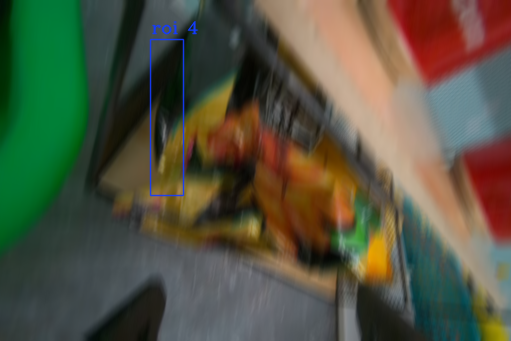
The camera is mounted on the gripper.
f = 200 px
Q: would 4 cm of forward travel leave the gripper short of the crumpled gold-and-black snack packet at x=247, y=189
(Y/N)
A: N
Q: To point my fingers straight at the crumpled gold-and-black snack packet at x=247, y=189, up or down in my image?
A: up
